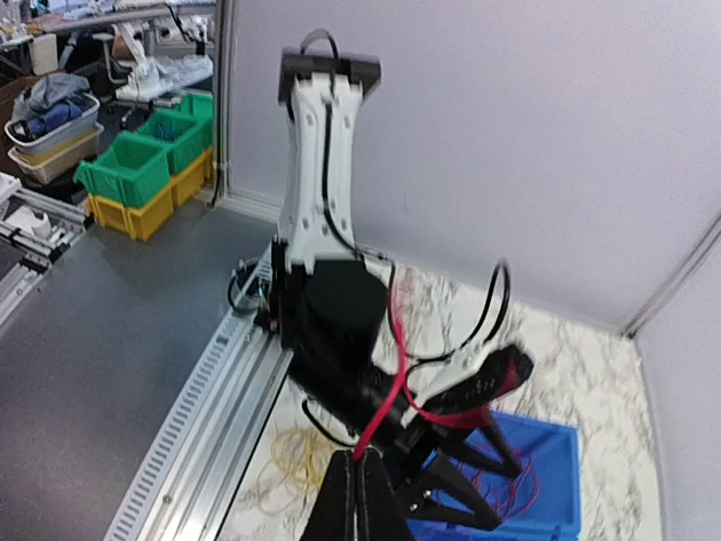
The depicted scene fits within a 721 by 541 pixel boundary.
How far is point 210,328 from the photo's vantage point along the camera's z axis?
58.8cm

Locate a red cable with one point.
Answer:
(387, 405)

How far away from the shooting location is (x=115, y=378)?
19.18 inches

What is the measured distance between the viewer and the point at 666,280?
0.712 m

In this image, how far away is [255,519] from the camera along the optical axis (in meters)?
0.404

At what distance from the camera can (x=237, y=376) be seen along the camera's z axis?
541mm

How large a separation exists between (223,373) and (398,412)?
35.7 cm

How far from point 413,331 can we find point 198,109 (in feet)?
2.285

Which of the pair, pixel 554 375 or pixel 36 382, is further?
pixel 554 375

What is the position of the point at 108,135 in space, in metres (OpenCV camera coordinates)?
(-1.739, -0.931, 2.231)

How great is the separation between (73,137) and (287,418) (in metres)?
1.264

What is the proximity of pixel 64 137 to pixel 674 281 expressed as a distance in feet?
5.976

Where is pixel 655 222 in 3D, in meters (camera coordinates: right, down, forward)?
(0.595, -0.095, 0.639)

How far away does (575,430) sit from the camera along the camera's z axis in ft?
1.471

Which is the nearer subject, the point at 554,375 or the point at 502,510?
the point at 502,510

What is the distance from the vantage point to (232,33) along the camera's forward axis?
596mm

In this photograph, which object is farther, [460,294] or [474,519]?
[460,294]

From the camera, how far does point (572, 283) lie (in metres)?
0.788
